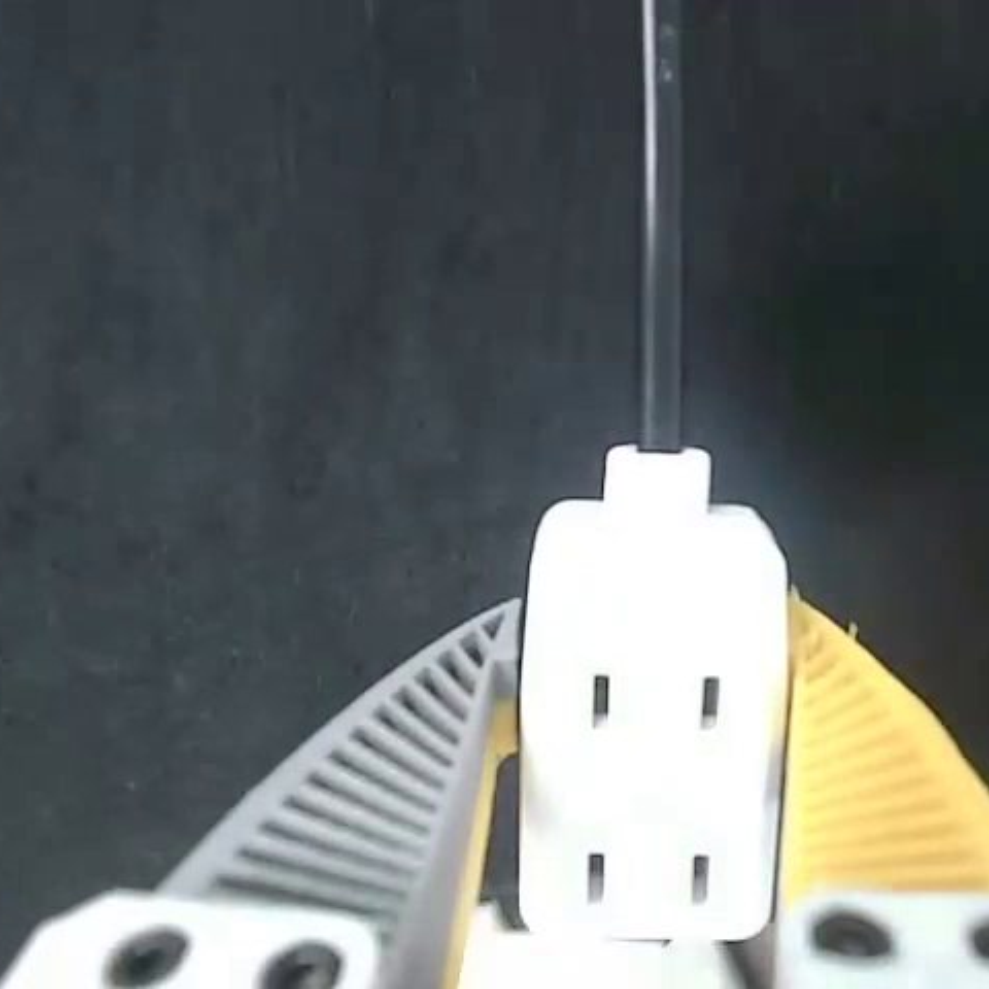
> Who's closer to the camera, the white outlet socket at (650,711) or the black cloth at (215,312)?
The white outlet socket sits closer.
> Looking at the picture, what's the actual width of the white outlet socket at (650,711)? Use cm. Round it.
I'd estimate 3 centimetres.
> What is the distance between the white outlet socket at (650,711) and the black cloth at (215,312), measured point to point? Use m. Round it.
roughly 0.13 metres
